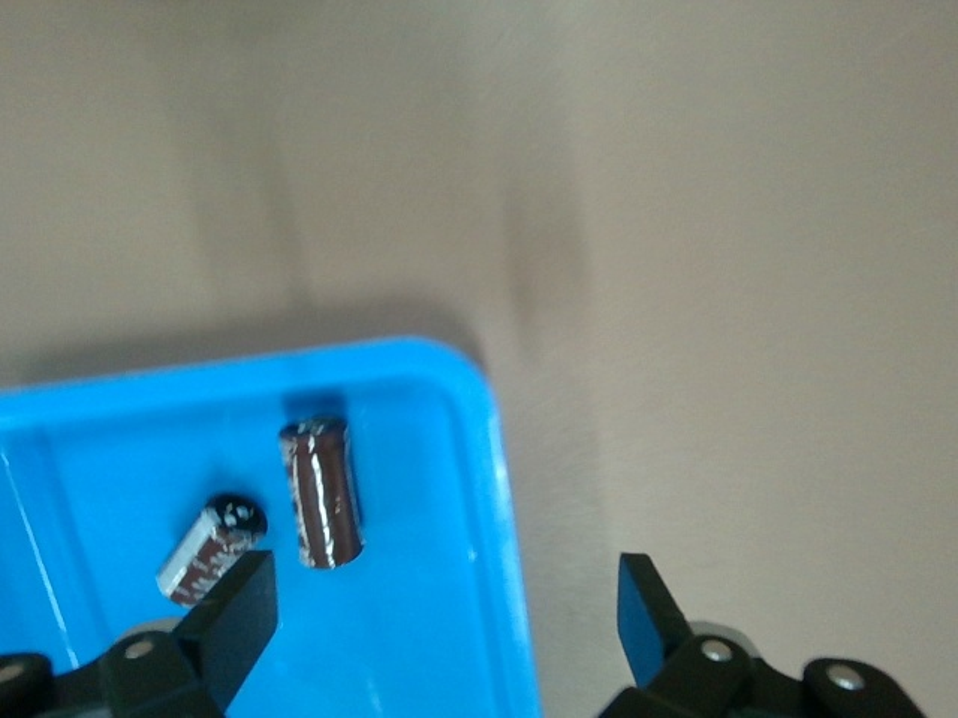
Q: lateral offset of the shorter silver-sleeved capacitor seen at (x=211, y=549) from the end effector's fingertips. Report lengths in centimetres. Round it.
11 cm to the left
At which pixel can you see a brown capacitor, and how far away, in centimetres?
(x=322, y=491), 24 cm
